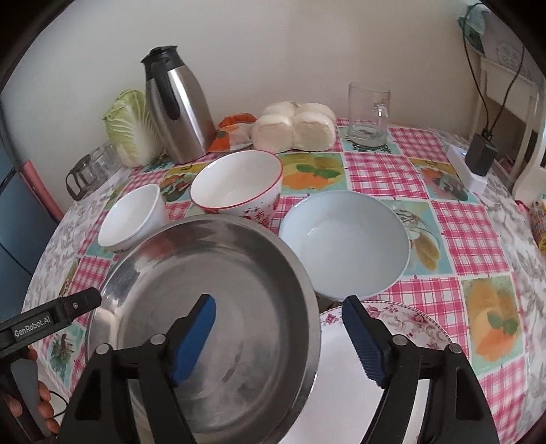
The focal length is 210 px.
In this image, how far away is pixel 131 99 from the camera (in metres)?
0.312

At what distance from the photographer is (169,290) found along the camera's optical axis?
0.196 m

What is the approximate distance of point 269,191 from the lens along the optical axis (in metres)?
0.207

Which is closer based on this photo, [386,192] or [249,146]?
[386,192]

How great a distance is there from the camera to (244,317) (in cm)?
16.5

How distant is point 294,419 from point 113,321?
0.209m

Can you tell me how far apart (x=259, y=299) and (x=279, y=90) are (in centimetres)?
49.9

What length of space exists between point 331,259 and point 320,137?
23.1 cm

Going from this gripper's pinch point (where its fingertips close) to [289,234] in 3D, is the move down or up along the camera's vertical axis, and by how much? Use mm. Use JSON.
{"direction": "up", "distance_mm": 42}

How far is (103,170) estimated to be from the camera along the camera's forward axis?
44.1cm

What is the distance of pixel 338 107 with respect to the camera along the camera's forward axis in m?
0.445

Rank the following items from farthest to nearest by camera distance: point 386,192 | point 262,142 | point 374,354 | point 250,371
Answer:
point 262,142 > point 386,192 > point 250,371 > point 374,354

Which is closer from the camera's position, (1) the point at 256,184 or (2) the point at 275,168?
(2) the point at 275,168

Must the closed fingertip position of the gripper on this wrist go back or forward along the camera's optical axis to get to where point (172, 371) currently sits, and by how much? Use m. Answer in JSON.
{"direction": "back", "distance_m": 0.073}

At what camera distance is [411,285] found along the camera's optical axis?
18.3 cm

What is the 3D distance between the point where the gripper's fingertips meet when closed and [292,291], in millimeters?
20

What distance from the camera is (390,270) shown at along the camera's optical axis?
0.155m

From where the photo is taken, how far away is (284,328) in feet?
0.482

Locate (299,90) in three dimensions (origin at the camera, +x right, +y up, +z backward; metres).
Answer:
(0.056, 0.375, -0.425)

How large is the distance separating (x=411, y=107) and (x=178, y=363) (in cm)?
65.0

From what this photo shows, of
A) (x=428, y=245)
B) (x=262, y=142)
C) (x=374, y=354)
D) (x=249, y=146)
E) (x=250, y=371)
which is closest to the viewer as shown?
(x=374, y=354)

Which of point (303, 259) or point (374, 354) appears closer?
point (374, 354)

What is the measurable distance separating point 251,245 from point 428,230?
21.8 centimetres

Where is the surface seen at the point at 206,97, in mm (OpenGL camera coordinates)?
(-189, 390, -450)

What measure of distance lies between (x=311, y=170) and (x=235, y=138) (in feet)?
0.569

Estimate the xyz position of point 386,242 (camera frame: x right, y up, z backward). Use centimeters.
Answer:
(10.3, -0.2, -17.8)

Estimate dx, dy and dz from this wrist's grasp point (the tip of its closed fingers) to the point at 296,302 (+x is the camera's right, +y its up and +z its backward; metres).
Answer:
(0.013, -0.006, -0.012)
